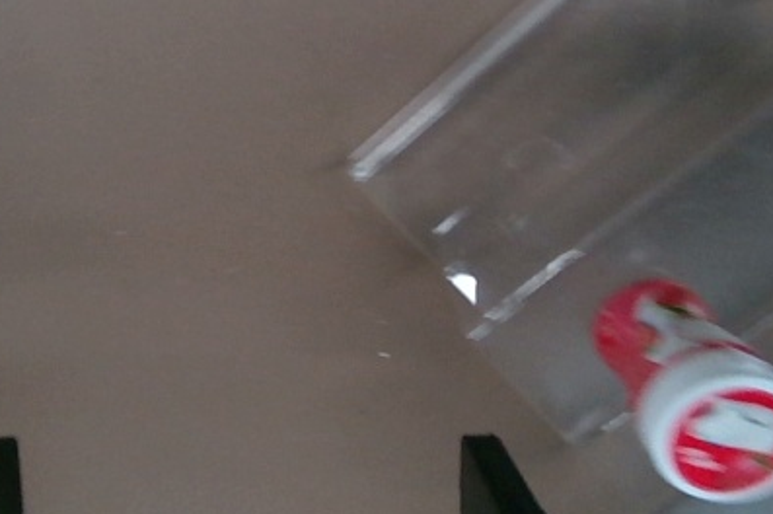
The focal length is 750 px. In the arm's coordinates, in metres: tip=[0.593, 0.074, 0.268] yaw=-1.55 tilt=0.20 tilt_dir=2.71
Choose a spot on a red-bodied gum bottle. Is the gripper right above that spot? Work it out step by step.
Red-bodied gum bottle: pixel (701, 394)
Going straight down, the gripper lands at: (317, 129)
Offset right in the image ≈ 0.144 m
Offset up in the image ≈ -0.055 m
Image right, in the arm's axes = (cos(yaw), sin(yaw)) = (cos(-1.55), sin(-1.55)) = (0.021, -1.000)
Image up, in the arm's axes = (-sin(yaw), cos(yaw)) = (1.000, 0.021)
Move = offset right × image right + offset up × image up = 0.144 × (0.021, -1.000) + (-0.055) × (1.000, 0.021) = (-0.052, -0.145) m
Target = tip + move = (0.593, 0.074) + (-0.052, -0.145) = (0.541, -0.071) m
Distance to move = √((-0.052)² + (-0.145)²) = 0.154 m
Lined up (within 0.02 m)? 0.154 ≥ 0.02, so no
